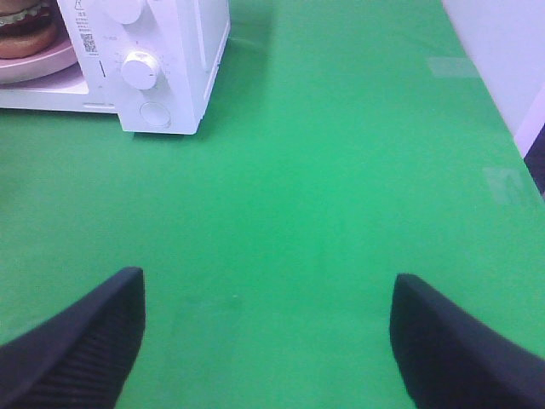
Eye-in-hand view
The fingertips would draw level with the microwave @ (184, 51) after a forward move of 37 cm.
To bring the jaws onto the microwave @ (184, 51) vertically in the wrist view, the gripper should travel 5 cm up.
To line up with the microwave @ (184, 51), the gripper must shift left.
